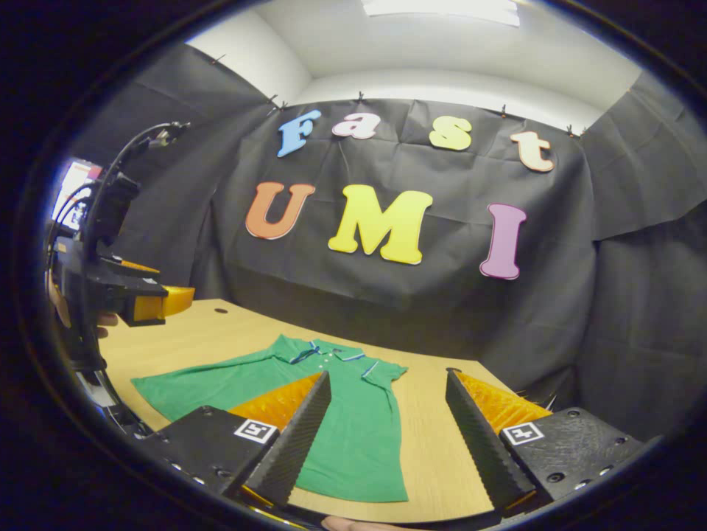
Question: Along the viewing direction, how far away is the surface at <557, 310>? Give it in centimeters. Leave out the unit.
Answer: 59.6

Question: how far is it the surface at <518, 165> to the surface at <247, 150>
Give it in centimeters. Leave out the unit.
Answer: 134.0

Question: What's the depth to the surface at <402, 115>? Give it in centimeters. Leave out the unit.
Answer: 94.9

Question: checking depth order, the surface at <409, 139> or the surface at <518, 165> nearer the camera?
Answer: surface at <518, 165>

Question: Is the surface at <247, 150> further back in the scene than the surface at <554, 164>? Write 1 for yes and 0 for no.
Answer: 1

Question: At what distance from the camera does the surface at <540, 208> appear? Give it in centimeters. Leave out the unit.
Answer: 66.9

